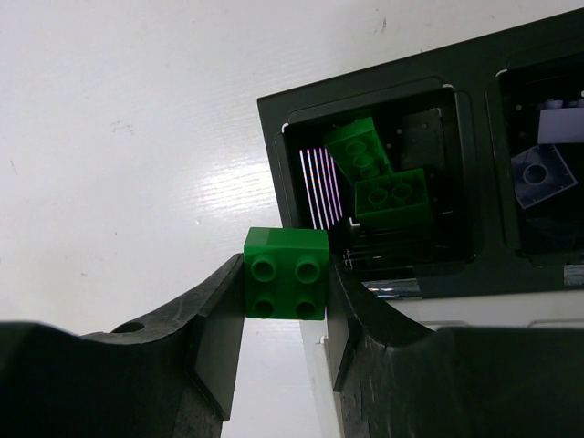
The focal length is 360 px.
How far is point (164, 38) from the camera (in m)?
0.323
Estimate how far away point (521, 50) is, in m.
0.134
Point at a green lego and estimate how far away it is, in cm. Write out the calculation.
Pixel: (285, 259)
Opposite edges: (284, 318), (287, 229)
Size in pixels = √((287 - 284)² + (318 - 229)²) = 89 px
Physical size ≈ 3.5 cm
Distance from the camera = focal length × physical size / size in pixels = 360 × 3.5 / 89 = 14.2 cm
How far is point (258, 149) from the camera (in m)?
0.315
